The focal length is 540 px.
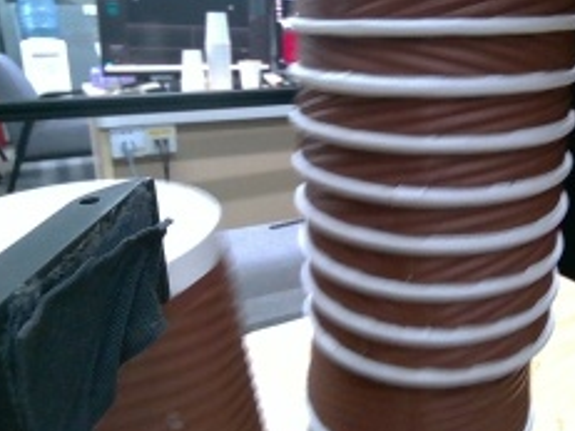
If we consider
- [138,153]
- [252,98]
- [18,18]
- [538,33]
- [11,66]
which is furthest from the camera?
[18,18]

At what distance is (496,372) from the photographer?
15.4 centimetres

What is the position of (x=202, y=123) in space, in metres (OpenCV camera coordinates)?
(-0.245, -0.276, 1.665)

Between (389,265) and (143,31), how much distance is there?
1871 millimetres

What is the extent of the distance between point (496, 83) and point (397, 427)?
0.351ft

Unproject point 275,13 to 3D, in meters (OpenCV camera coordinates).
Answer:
(-0.044, -0.779, 2.088)

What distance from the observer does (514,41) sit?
0.423ft

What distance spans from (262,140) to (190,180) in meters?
0.255

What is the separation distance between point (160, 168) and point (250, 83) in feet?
1.409

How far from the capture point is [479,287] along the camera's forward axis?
0.146 meters

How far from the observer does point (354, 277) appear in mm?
158

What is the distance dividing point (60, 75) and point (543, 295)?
4.656m

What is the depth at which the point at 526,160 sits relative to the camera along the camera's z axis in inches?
5.46

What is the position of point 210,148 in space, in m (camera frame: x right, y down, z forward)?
(-0.226, -0.205, 1.694)

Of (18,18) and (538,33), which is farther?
(18,18)

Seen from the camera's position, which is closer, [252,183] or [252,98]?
[252,98]

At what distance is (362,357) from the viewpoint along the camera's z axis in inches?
6.48

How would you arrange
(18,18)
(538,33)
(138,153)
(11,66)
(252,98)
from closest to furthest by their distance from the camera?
(538,33), (252,98), (138,153), (11,66), (18,18)

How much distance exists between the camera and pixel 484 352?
153 millimetres

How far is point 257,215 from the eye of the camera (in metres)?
1.805

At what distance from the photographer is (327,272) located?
0.165 m

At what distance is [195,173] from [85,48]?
10.933 ft

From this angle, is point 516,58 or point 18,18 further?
point 18,18
